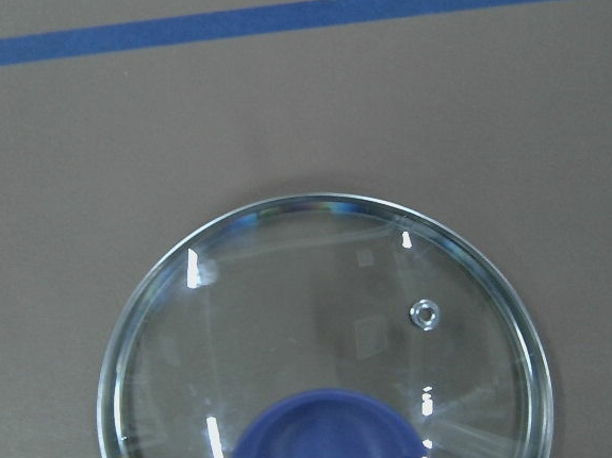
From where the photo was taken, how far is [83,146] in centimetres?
18.9

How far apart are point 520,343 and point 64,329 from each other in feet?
0.592

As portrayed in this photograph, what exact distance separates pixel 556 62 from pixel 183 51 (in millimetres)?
142

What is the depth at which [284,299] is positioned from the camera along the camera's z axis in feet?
0.643

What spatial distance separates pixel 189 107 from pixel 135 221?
0.049 metres

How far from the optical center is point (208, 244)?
194 mm

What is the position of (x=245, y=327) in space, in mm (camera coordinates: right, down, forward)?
(-24, 39, 196)

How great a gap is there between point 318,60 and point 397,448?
139 mm

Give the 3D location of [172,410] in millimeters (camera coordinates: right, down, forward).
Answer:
(-53, 72, 197)

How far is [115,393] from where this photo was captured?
197mm

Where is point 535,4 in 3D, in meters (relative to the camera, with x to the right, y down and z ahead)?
(0.087, -0.085, 0.185)

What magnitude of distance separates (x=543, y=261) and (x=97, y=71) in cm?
18.7

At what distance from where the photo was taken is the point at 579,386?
0.200 metres

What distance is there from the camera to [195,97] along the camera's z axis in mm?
188

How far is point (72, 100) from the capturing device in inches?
7.38

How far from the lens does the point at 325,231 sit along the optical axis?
0.637 ft

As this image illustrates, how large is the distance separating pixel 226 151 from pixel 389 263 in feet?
0.252

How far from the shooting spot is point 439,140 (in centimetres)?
19.0
